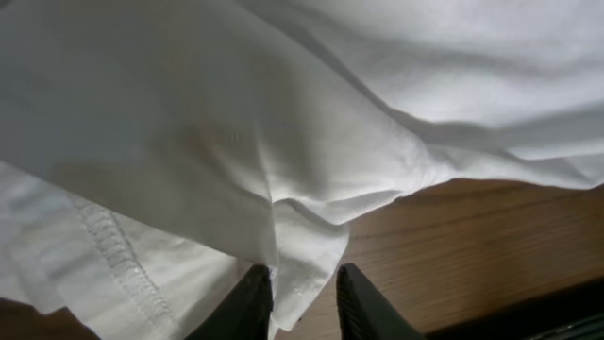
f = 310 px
What distance is the surface at (176, 20) from the camera at?
=> 8.4 cm
Give me the range from the camera to the surface at (253, 182).
=> 10.5 cm
What's the camera's distance to the surface at (180, 184)?
=> 9.9 cm
